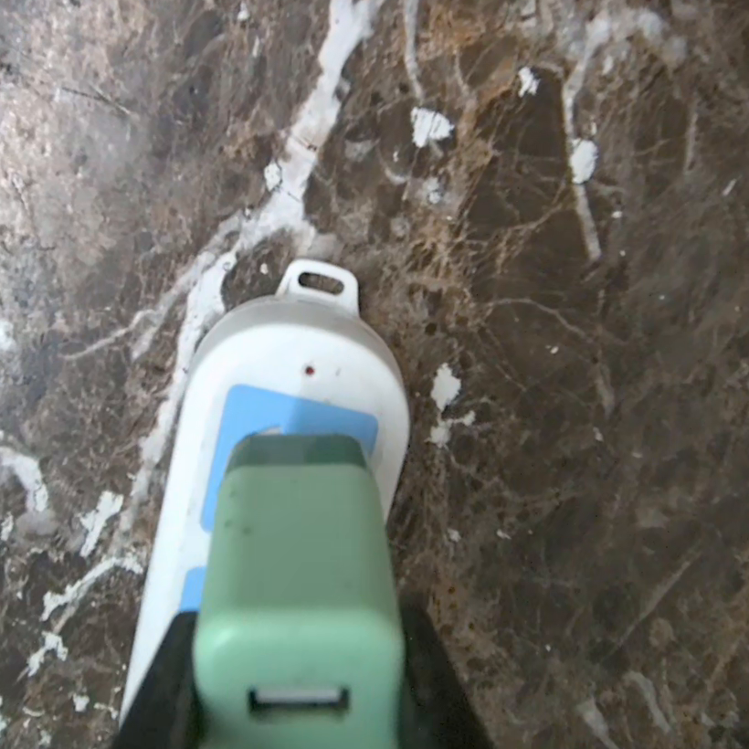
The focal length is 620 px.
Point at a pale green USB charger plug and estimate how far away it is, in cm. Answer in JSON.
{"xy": [298, 583], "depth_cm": 8.0}
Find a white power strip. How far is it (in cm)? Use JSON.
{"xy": [284, 357], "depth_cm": 13.1}
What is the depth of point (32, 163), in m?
0.151
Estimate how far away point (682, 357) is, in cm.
16.2
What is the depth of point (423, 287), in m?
0.158
